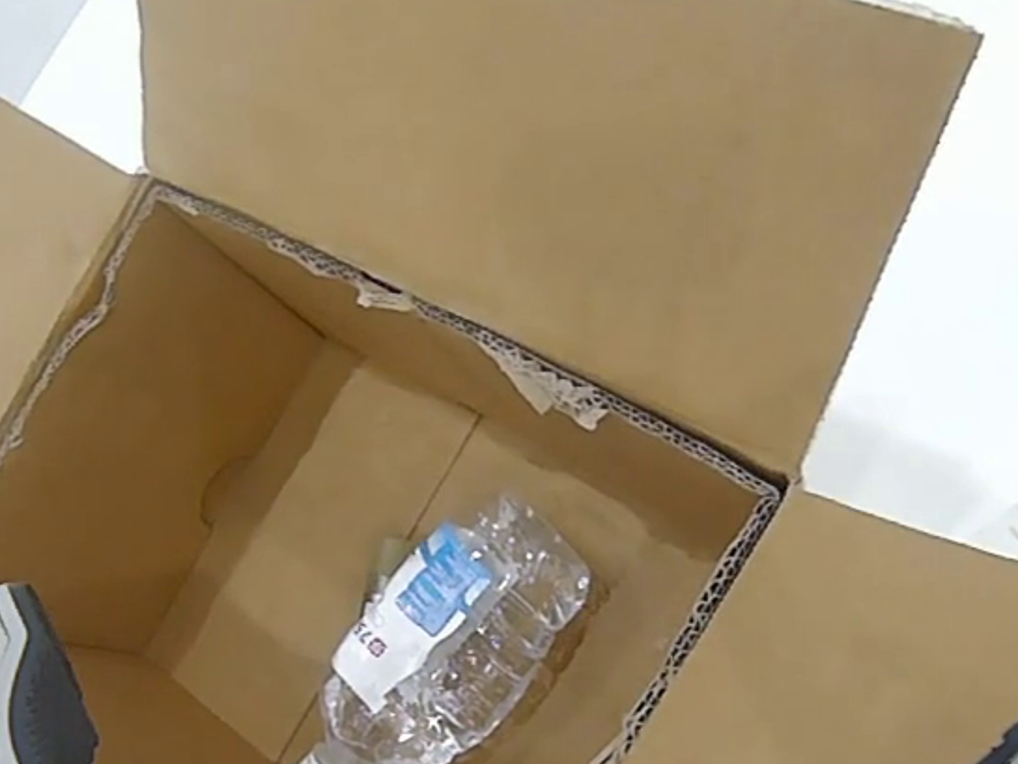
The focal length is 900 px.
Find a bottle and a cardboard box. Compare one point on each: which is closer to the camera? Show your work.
Bottle: at (452, 643), depth ≈ 42.1 cm
Cardboard box: at (484, 204), depth ≈ 29.4 cm
Depths: 29.4 < 42.1
Closer: cardboard box
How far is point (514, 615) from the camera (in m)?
0.417
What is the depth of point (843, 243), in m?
0.229
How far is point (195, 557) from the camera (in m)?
0.533
